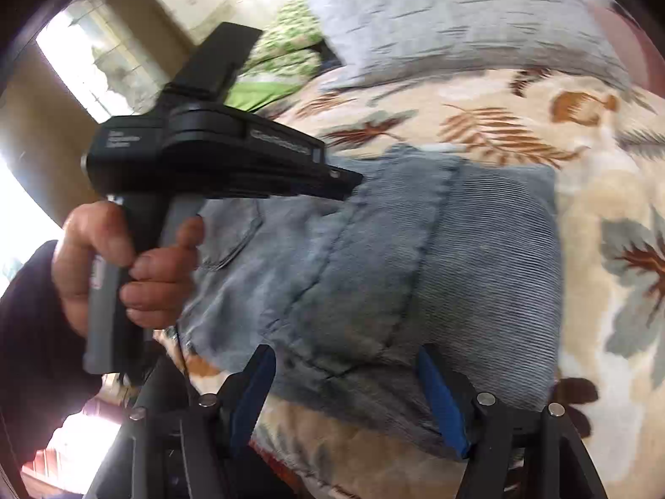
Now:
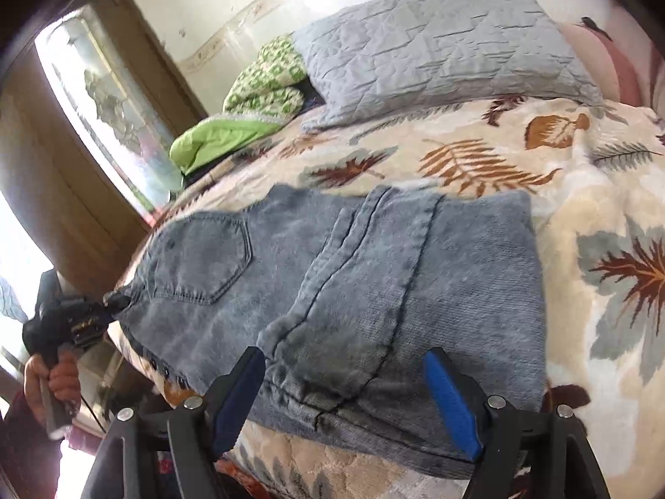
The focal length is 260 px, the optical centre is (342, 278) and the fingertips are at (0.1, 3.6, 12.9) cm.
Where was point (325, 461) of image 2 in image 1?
[328, 433]
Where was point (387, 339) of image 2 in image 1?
[400, 307]
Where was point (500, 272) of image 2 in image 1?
[520, 244]
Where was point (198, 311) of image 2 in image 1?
[208, 278]
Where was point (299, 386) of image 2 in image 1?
[309, 348]
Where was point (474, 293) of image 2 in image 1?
[493, 263]
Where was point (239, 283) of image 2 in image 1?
[249, 247]
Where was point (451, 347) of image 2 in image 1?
[465, 320]
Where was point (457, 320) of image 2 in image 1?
[473, 292]
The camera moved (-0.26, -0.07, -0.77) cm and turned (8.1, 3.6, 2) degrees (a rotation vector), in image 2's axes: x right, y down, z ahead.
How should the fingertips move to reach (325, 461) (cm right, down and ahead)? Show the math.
In image 1: (328, 433)
Lens distortion: too large to triangulate
Depth ≈ 12.5 cm
Right of the camera ≈ -1.0 cm
Down from the camera ≈ 10.8 cm
Offset = (right, down, depth) - fingertips = (-1.0, 10.8, 12.5) - (0.1, 3.6, 12.9) = (-1.1, 7.2, -0.4) cm
Is that point where the fingertips would close? no
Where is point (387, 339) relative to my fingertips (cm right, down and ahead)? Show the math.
In image 1: (400, 307)
Lens distortion: small
Without the rotation = (400, 307) rotated by (-8.1, -3.6, -2) degrees = (386, 343)
Disparity in y = 343 - 339 = 4 px, too small to triangulate
Depth ≈ 13.4 cm
Right of the camera ≈ 2.4 cm
Down from the camera ≈ 3.3 cm
Offset = (right, down, depth) - fingertips = (2.4, 3.3, 13.4) - (0.1, 3.6, 12.9) = (2.3, -0.3, 0.5) cm
Is that point where the fingertips would close? maybe
